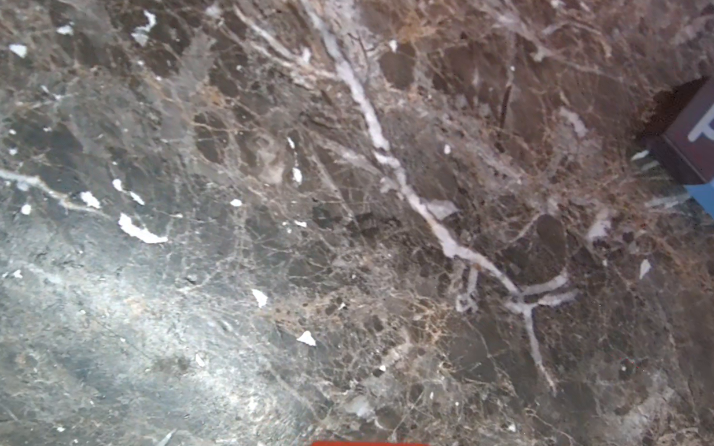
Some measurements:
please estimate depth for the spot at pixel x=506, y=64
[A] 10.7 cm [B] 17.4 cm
B
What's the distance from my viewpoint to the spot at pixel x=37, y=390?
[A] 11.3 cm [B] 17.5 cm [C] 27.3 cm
B
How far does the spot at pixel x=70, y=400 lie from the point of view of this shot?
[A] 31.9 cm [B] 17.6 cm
B
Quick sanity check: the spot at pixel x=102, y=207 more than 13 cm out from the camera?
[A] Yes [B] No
A
